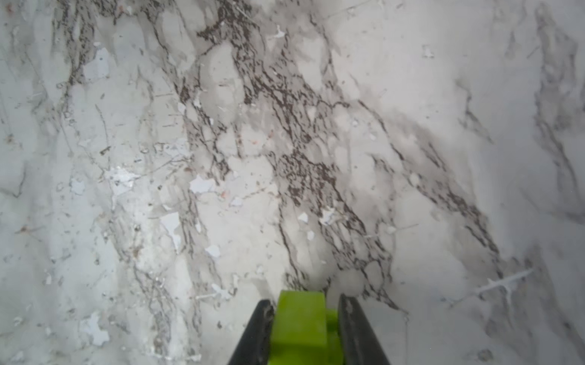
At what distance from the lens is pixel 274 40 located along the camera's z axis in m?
0.130

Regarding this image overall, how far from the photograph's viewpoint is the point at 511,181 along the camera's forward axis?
123mm

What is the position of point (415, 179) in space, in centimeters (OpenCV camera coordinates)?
(6.2, -0.2, 12.5)

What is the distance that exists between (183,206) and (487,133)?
15.7 centimetres

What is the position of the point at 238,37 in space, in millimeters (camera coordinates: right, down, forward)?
(-28, -72, 131)

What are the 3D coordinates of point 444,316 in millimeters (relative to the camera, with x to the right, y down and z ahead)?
(73, 60, 123)

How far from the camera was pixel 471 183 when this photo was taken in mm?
124

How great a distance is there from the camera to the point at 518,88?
0.124 meters

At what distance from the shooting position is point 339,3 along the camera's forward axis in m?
0.129

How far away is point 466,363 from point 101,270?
18.3 centimetres

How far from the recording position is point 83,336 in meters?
0.131

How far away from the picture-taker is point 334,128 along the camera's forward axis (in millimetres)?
128

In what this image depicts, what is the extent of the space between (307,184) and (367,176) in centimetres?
3.0

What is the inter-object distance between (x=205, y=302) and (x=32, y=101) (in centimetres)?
13.4

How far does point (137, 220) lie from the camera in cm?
13.1

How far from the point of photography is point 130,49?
0.134 metres

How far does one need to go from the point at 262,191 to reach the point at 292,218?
0.020 metres
